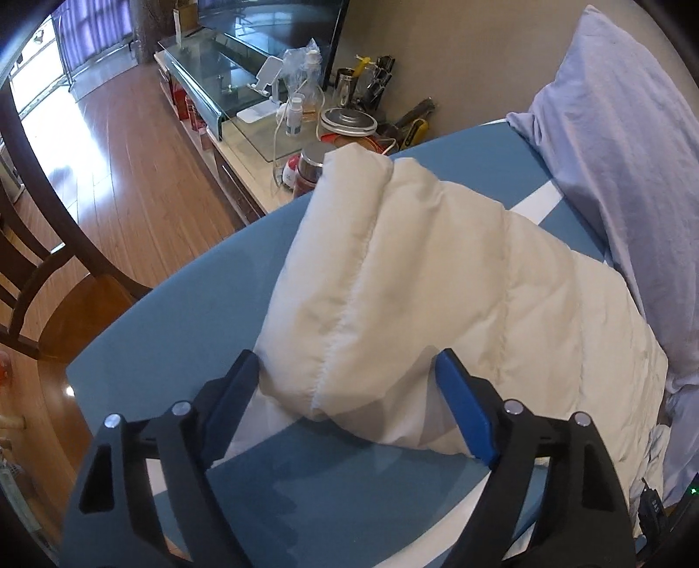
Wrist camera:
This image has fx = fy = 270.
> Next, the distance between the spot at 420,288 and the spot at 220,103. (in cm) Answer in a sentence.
The estimated distance from the spot at 220,103 to the spot at 420,288 is 85.1cm.
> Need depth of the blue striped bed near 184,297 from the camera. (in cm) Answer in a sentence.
From where the picture was taken, the blue striped bed near 184,297 is about 13.5cm away.
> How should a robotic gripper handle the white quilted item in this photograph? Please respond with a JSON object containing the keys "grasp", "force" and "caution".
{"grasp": "Pinch a raised fold or edge of the fabric between the two fingers", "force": "Gentle but firm enough to prevent the fabric from slipping", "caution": "Lift slowly, as the soft material will change shape and may drag on the surface beneath it"}
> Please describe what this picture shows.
A two-fingered black gripper is positioned over a white quilted item lying on a blue surface with white stripes, with a wooden chair to the left and a cabinet holding assorted household items in the background.
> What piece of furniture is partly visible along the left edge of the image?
A brown wooden chair
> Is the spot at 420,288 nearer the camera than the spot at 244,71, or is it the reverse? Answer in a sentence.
In the depth comparison of the spot at 420,288 and the spot at 244,71, the closer one is the spot at 420,288.
